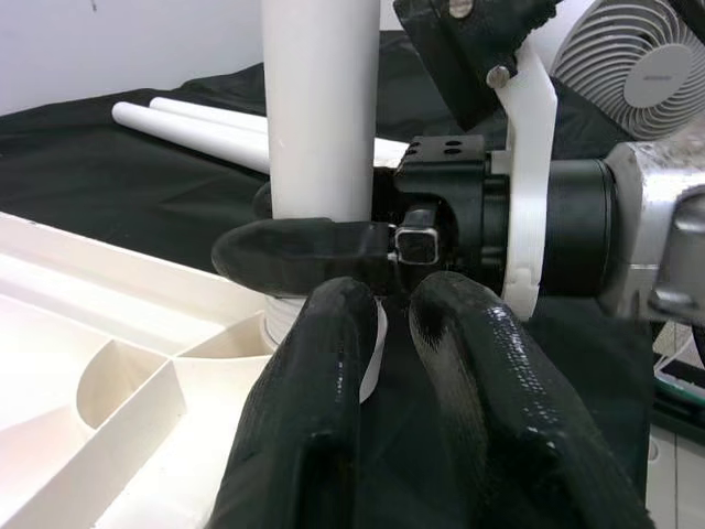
Camera-to-spot at pixel (257,288) range, in centimeters?
Approximately 15.0 centimetres
What's the distance to the spot at pixel (596,216) from the camera position, in centimeters?
Approximately 13.1 centimetres
Camera distance of the spot at pixel (278,81), in centimeters?
Approximately 13.7 centimetres
Which has the larger depth value, the spot at pixel (577,285) or the spot at pixel (508,100)?
The spot at pixel (577,285)
please estimate depth for the spot at pixel (132,101)
Measure in centimeters.
Approximately 54.2 centimetres
How far off is the spot at pixel (681,249) from whoever took this picture, in centimeters?
Approximately 12.0 centimetres
